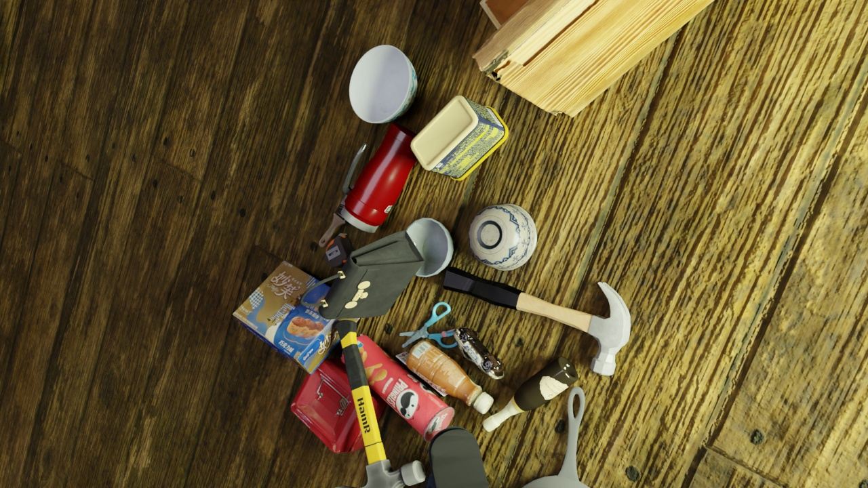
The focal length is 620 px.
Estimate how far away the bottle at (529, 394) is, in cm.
100.3
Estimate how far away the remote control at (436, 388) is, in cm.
113.0
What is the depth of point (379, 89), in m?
1.138
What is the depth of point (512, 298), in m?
0.995
